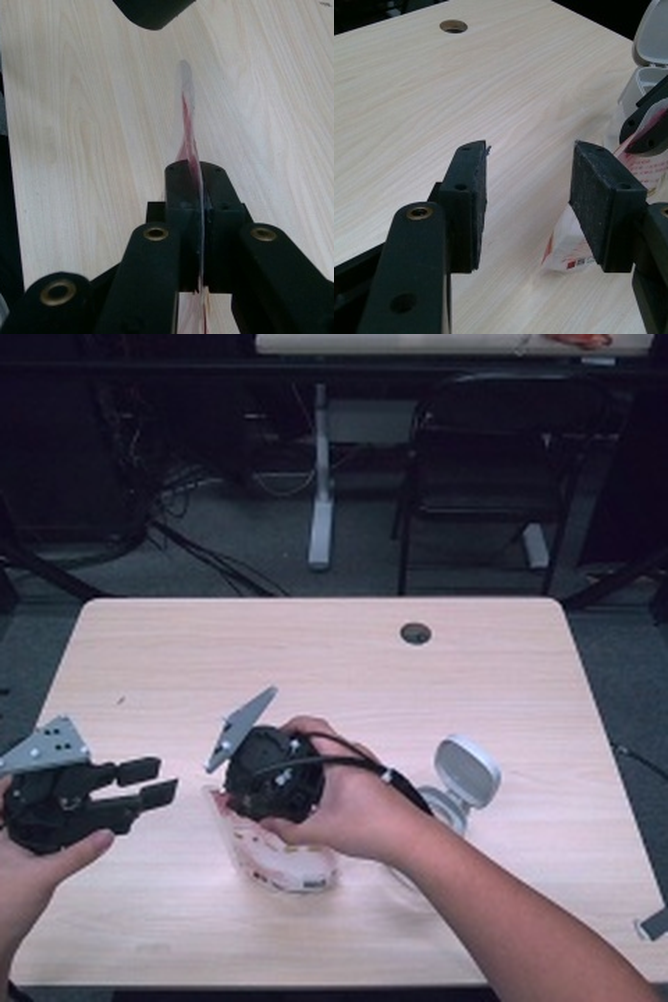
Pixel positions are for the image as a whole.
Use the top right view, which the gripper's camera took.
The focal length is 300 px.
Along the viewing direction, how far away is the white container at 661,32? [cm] 30.7
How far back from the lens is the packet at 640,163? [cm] 15.3
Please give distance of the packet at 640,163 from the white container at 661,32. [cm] 22.8
